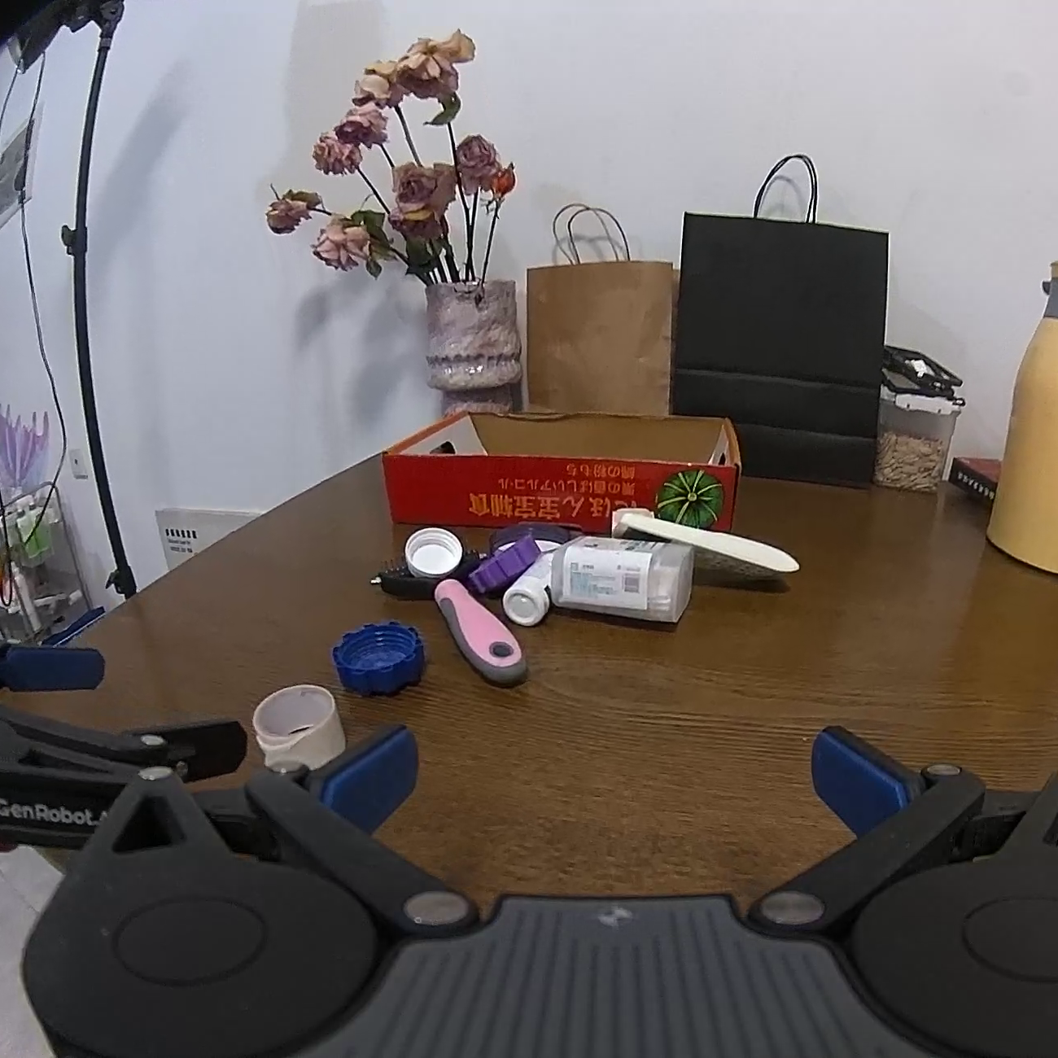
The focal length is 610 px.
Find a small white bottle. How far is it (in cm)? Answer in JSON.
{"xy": [626, 578], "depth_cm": 36.9}
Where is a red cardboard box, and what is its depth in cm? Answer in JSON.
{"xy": [477, 468], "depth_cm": 51.9}
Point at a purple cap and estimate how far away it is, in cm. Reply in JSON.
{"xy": [513, 560], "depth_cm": 40.6}
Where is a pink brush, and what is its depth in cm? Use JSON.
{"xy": [482, 637], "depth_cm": 34.1}
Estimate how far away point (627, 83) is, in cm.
62.1
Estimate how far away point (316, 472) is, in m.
0.99
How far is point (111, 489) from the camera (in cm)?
113.2
